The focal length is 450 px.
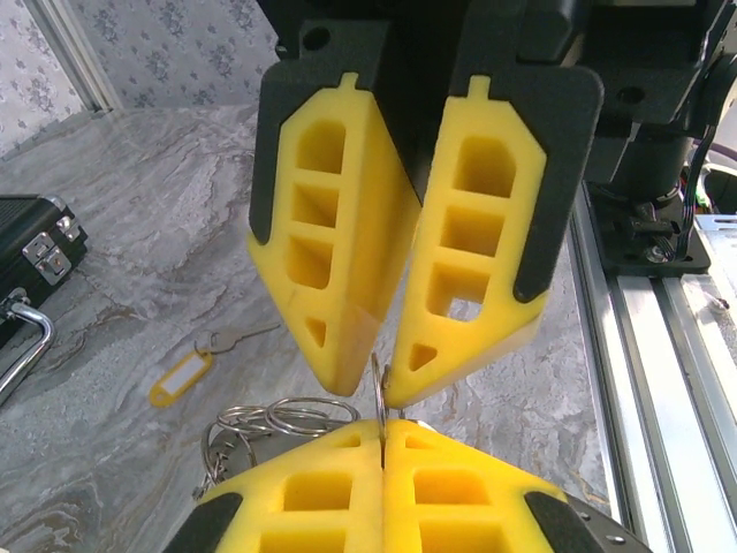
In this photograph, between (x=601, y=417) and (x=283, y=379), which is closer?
(x=601, y=417)

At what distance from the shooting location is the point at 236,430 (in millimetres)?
266

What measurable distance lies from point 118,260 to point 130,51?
48.7 centimetres

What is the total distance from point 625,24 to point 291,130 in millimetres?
74

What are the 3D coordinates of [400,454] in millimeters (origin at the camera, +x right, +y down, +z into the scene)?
(4, 29, 75)

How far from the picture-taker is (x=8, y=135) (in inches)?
25.30

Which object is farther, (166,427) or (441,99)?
(166,427)

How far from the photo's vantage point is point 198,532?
0.06 m

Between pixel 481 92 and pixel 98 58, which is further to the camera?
pixel 98 58

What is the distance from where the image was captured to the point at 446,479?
0.07 metres

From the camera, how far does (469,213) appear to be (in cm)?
8.3

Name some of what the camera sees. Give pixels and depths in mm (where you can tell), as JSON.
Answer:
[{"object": "yellow tag", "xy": [181, 378], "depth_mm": 308}, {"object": "keyring", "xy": [379, 387]}]

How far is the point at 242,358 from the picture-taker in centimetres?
31.5

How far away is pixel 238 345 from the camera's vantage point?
0.33m

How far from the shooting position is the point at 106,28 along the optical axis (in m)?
0.70

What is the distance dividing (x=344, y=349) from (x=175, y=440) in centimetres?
23.3

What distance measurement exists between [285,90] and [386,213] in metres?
0.03

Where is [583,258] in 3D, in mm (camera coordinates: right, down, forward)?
(161, -14, 346)
